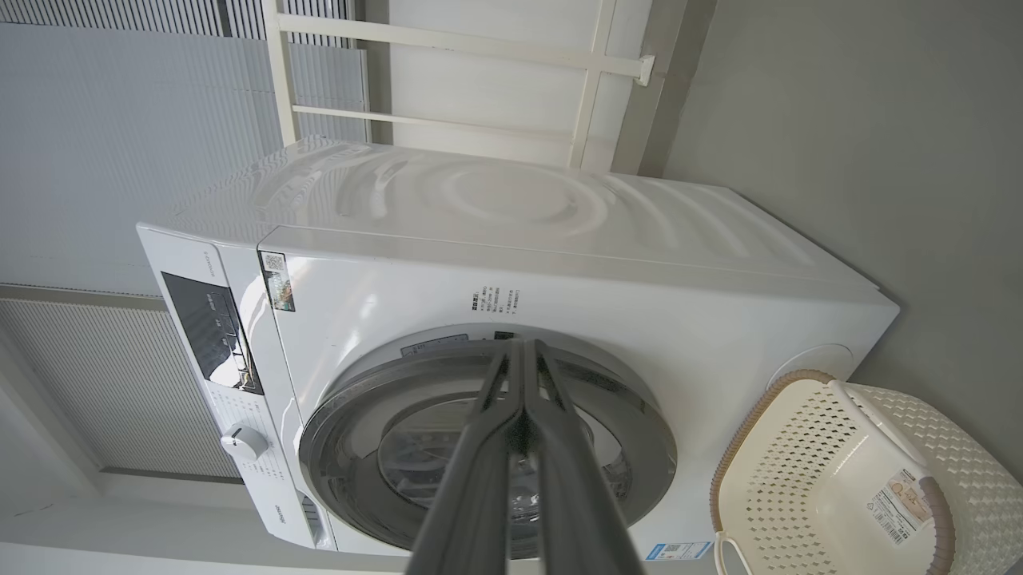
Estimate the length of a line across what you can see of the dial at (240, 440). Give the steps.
Real span ≈ 5.5 cm
Endpoints: (229, 429), (257, 457)
Span in pixels = sqrt((257 - 229)^2 + (457 - 429)^2) = 40 px
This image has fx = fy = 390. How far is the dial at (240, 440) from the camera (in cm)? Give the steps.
Depth = focal length * real span / span in pixels = 390 * 5.5 / 40 = 53.6 cm
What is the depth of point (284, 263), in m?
0.386
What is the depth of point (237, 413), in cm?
51.8
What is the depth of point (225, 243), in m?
0.379
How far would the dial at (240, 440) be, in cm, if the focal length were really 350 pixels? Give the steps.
Depth = focal length * real span / span in pixels = 350 * 5.5 / 40 = 48.1 cm
